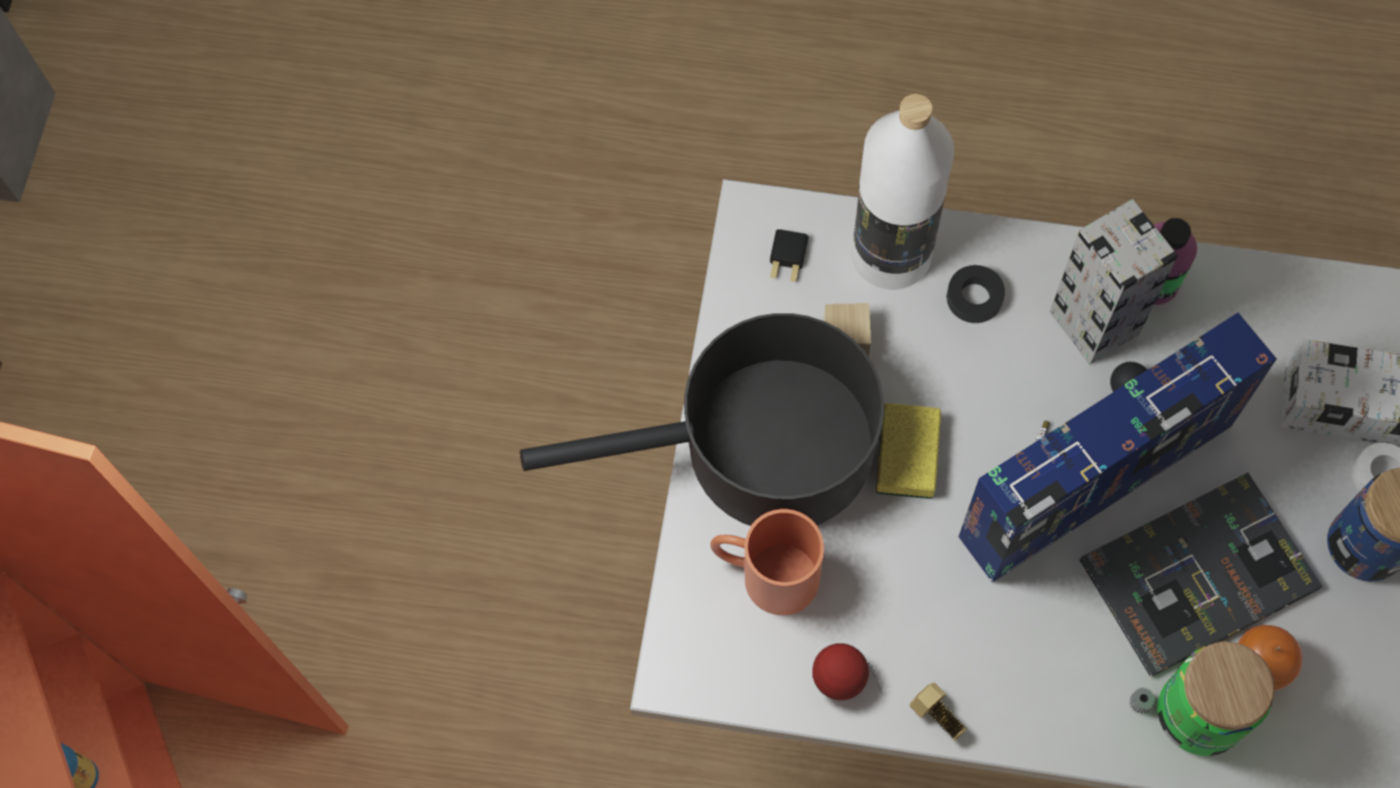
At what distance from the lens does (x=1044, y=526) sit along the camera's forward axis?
6.054 feet

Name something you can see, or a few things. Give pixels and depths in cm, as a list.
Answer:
- ball [840, 671]: 185.0 cm
- bolt [937, 710]: 186.8 cm

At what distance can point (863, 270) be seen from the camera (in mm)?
2052

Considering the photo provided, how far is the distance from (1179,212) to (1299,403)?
1148 millimetres

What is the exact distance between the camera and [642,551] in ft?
9.324

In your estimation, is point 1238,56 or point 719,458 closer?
point 719,458

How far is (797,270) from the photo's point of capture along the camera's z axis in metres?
2.062

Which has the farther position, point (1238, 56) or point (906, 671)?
point (1238, 56)

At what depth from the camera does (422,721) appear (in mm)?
2753

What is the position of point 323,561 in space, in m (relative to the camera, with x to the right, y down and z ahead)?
(-0.564, 0.251, 2.846)

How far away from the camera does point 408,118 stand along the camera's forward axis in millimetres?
3127

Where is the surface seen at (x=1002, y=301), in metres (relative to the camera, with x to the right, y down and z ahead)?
(0.324, -0.099, 2.035)

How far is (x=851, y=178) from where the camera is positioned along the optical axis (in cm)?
307.0

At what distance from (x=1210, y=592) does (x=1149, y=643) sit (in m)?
0.084

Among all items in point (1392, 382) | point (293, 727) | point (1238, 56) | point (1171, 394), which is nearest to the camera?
point (1171, 394)

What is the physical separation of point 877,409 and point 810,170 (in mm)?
1212

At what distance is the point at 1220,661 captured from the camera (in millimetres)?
1776

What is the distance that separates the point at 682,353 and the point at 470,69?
24.68 inches
